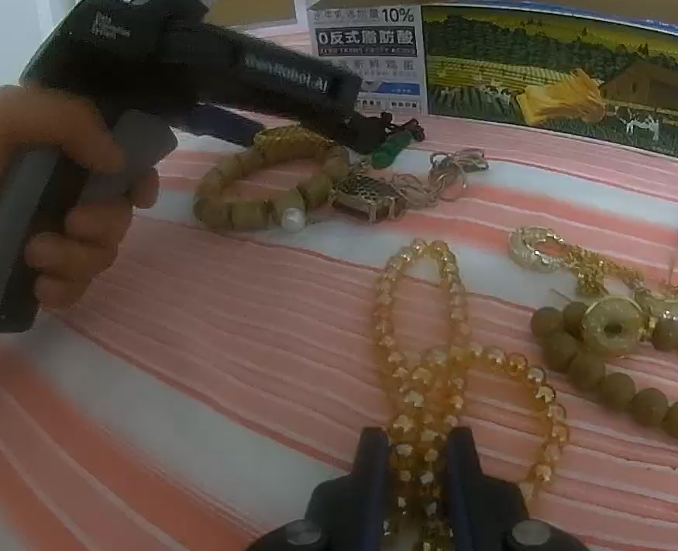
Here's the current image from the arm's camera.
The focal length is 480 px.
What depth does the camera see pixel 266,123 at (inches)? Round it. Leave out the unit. 13
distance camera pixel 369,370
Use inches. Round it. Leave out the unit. 6
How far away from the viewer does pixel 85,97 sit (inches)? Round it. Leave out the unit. 6
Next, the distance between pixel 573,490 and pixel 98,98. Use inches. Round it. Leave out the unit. 8
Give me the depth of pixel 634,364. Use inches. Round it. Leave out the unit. 5
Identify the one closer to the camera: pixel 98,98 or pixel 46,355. pixel 98,98
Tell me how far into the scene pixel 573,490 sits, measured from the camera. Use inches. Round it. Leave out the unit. 4
